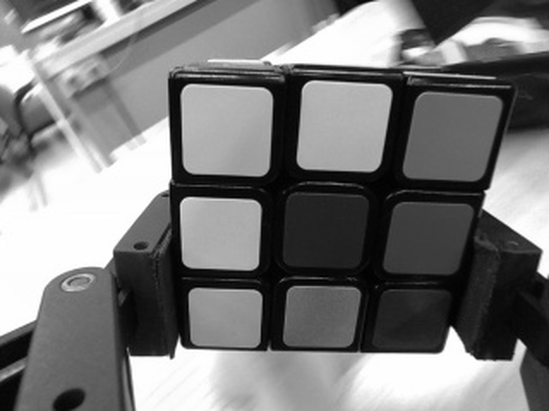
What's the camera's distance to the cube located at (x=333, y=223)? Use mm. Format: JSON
{"result_mm": 77}
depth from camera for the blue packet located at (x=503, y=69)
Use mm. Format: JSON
{"result_mm": 224}
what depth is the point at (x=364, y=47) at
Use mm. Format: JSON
{"result_mm": 471}
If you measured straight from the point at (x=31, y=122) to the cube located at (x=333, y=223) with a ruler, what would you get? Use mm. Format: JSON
{"result_mm": 3694}
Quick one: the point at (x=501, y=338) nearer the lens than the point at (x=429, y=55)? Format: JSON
{"result": true}
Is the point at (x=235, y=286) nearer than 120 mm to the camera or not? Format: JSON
{"result": true}
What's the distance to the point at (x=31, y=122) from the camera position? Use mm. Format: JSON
{"result_mm": 3068}
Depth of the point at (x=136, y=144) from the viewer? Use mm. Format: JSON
{"result_mm": 1558}
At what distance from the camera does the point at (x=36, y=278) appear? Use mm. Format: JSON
{"result_mm": 325}
